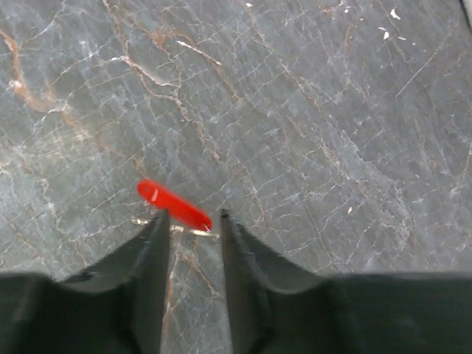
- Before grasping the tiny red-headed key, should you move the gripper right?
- no
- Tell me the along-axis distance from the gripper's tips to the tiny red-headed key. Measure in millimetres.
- approx. 36 millimetres
